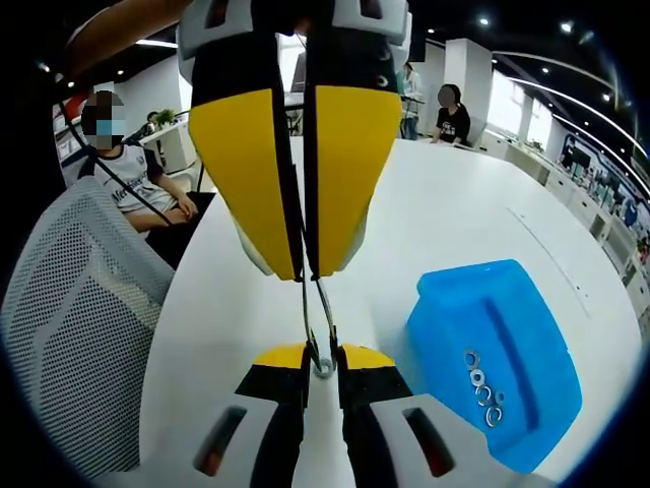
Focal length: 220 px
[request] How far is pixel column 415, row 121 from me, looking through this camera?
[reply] 196.0 cm.
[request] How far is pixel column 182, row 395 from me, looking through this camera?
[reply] 10.6 cm.
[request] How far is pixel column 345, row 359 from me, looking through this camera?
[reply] 8.8 cm.
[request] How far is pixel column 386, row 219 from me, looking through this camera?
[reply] 27.5 cm.
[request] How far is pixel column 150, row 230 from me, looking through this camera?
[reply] 56.0 cm.
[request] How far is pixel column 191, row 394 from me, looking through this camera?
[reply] 10.8 cm.
